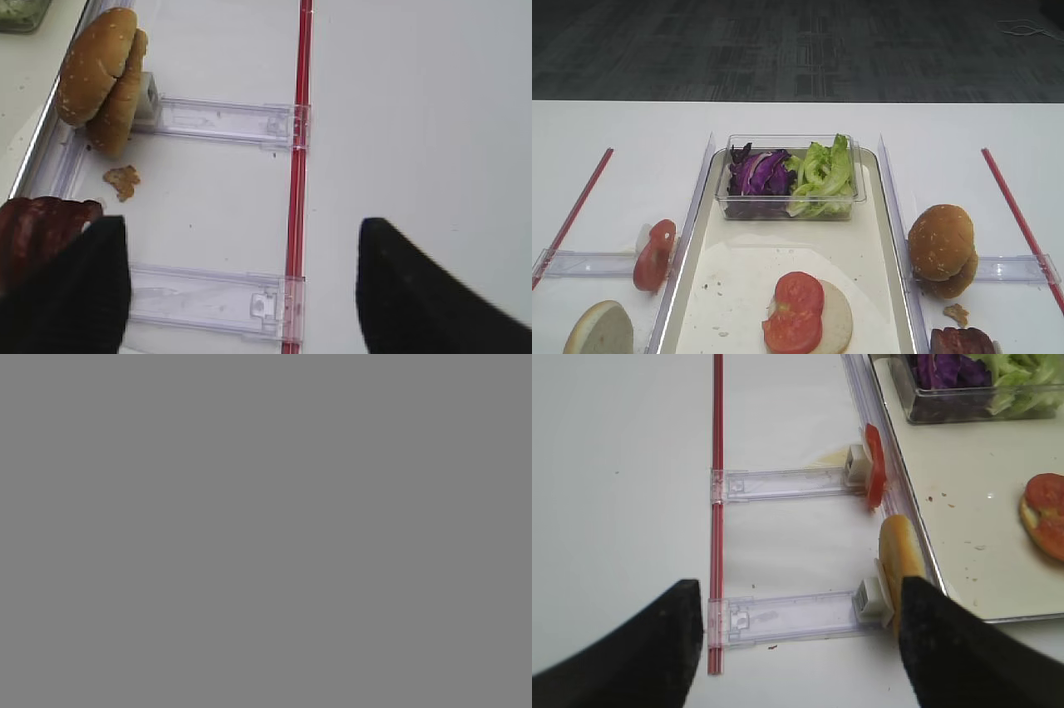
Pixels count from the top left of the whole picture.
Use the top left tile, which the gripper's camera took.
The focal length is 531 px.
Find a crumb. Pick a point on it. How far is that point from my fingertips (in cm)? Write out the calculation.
Where the fingertips would meet: at (243, 257), depth ≈ 11.9 cm
Crumb: at (121, 181), depth ≈ 37.3 cm
Forward = object depth - fingertip depth = 37.3 - 11.9 = 25.4 cm
Right of the fingertips ≈ -8.5 cm
Down from the fingertips ≈ 1.6 cm
Distance = √(forward² + right² + down²) = √(25.4² + (-8.5)² + 1.6²) = 26.8 cm
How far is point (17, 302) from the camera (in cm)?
8.2
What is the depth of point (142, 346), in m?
0.312
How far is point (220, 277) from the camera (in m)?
0.335
